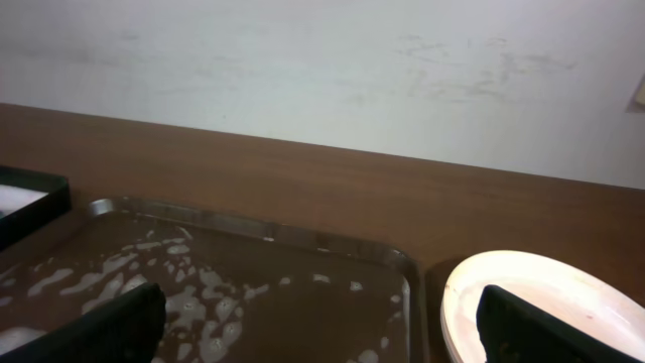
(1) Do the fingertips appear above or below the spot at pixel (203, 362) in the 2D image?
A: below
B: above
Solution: B: above
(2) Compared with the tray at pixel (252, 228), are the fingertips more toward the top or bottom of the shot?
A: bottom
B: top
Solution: A: bottom
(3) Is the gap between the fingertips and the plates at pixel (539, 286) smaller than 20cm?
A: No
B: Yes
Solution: A: No
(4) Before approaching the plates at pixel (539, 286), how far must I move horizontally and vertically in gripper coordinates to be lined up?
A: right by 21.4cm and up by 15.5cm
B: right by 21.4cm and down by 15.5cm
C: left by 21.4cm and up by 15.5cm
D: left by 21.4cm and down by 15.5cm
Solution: B: right by 21.4cm and down by 15.5cm
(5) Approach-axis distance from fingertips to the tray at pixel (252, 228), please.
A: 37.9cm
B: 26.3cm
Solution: B: 26.3cm
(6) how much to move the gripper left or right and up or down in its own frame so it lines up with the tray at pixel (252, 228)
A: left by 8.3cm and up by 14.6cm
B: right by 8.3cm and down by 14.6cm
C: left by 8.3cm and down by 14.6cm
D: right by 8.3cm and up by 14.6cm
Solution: C: left by 8.3cm and down by 14.6cm
